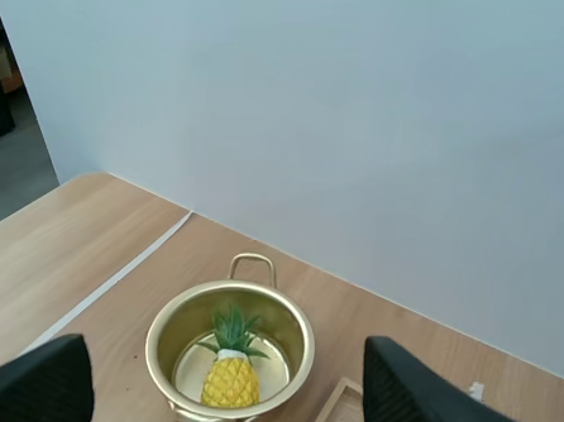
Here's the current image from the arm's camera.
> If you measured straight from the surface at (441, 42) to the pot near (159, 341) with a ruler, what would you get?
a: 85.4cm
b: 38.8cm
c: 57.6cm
b
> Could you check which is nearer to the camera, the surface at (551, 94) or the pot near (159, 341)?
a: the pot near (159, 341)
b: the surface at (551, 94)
b
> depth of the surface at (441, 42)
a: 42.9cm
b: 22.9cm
a
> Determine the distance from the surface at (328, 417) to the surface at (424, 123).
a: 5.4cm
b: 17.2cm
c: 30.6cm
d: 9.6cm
c
